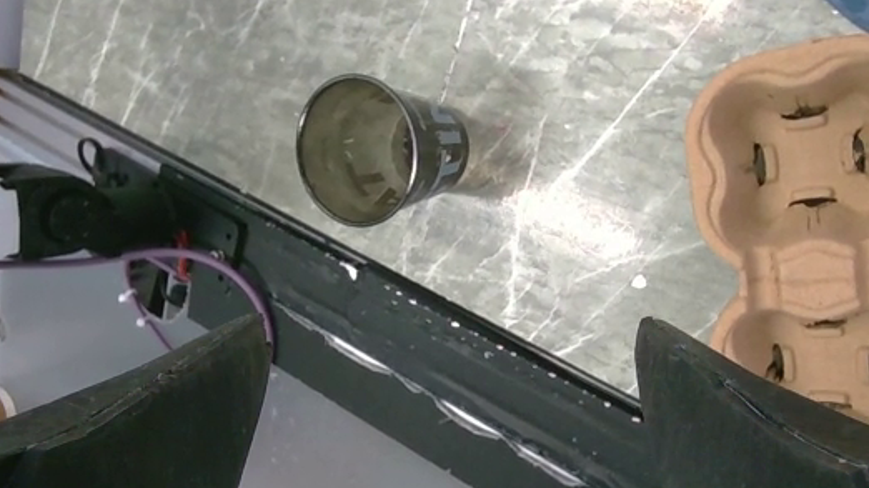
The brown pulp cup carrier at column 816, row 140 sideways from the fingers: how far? 178 millimeters right.
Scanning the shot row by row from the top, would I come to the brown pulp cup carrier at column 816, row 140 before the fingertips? Yes.
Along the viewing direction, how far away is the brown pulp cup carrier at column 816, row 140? That's 327 millimeters.
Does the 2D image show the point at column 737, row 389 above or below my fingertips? In the 2D image, the point at column 737, row 389 is below the fingertips.
